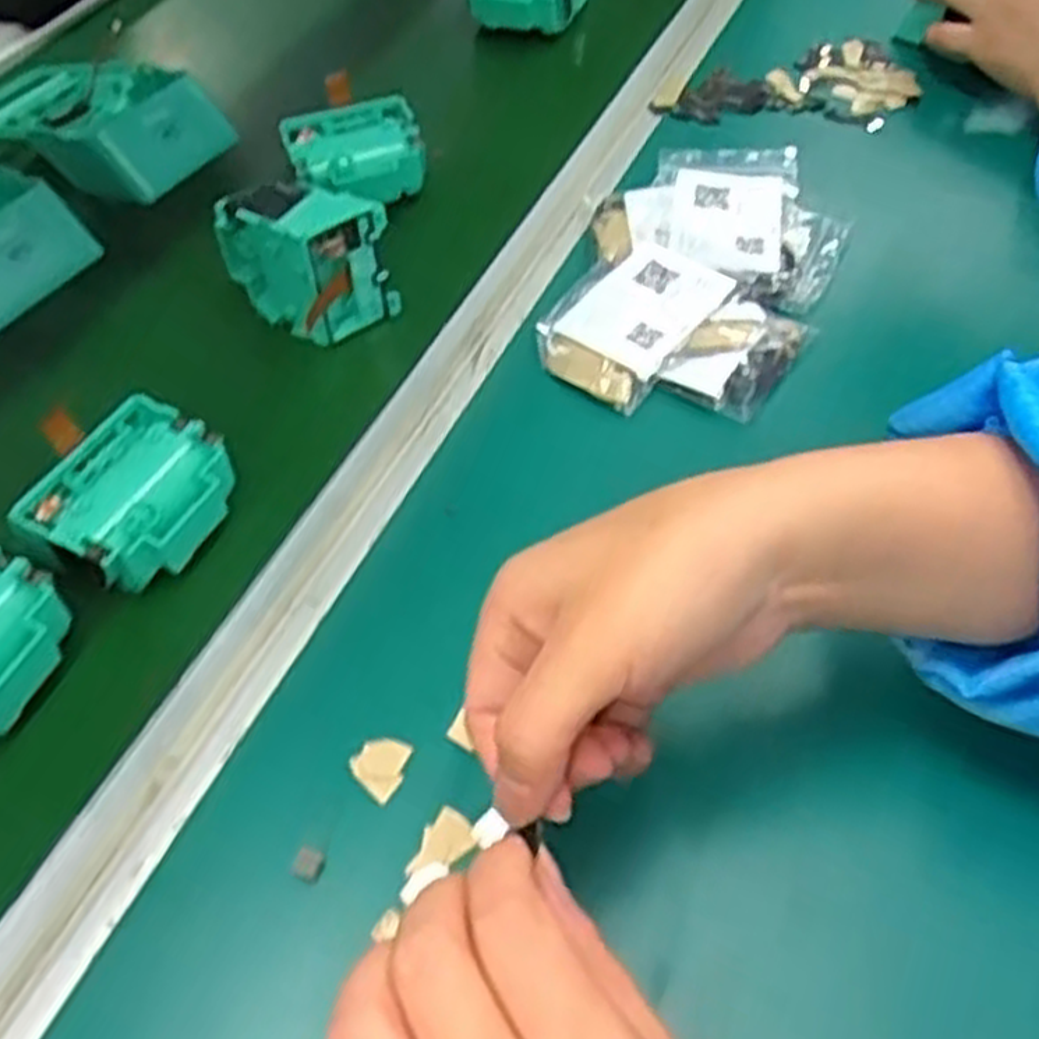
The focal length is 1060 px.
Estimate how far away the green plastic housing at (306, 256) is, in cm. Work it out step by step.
Edge pixels: (213, 227), (387, 227)
True span ≈ 8.8 cm
Apparent span = 387 - 213 = 174 px
Depth = focal length * true span / apparent span = 1060 * 8.8 / 174 = 53.6 cm
